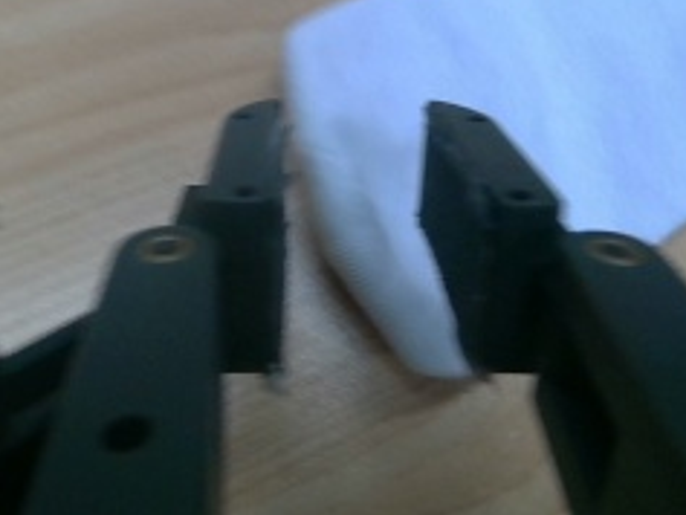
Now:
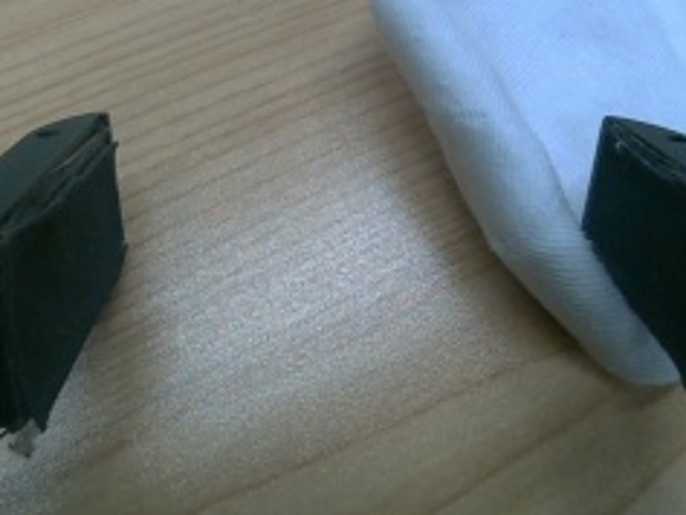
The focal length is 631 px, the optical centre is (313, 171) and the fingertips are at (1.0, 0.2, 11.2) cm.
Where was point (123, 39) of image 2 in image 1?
[126, 177]
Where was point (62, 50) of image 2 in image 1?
[72, 185]
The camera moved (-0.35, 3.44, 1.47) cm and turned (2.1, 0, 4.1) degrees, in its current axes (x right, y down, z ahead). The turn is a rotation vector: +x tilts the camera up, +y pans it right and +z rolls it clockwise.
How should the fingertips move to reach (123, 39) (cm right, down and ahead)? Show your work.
Same point in image 1: (126, 177)
Lens distortion: small
With the camera's turn undone = (126, 177) rotated by (-2.1, 0, -4.1) degrees = (127, 214)
Shift in y = 214 - 39 = 175 px
Pixels from centre = 214 - 171 = 43 px
Depth = (focal length * move down - pixels from centre * move ahead) / shift = (631 * 3.44 - 43 * 1.47) / 175 = (2170.64 - 63.21) / 175 = 2107.43 / 175 = 12.0 cm
Right of the camera = (x - centre x) * depth / focal length = (123 - 313) * 12.0 / 631 = -3.6 cm
Down from the camera = (y - centre y) * depth / focal length = (39 - 171) * 12.0 / 631 = -2.5 cm
From the fingertips = (right, down, depth) - fingertips = (-3.6, -2.5, 12.0) - (1.0, 0.2, 11.2) = (-4.6, -2.7, 0.8) cm
Would closing now pinch that exact spot? no
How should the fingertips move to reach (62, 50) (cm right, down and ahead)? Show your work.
Same point in image 1: (72, 185)
Lens distortion: small
With the camera's turn undone = (72, 185) rotated by (-2.1, 0, -4.1) degrees = (74, 225)
Shift in y = 225 - 50 = 175 px
Pixels from centre = 225 - 171 = 54 px
Depth = (focal length * move down - pixels from centre * move ahead) / shift = (631 * 3.44 - 54 * 1.47) / 175 = (2170.64 - 79.38) / 175 = 2091.26 / 175 = 12.0 cm
Right of the camera = (x - centre x) * depth / focal length = (62 - 313) * 12.0 / 631 = -4.8 cm
Down from the camera = (y - centre y) * depth / focal length = (50 - 171) * 12.0 / 631 = -2.3 cm
From the fingertips = (right, down, depth) - fingertips = (-4.8, -2.3, 12.0) - (1.0, 0.2, 11.2) = (-5.8, -2.5, 0.8) cm
Would closing now pinch that exact spot? no
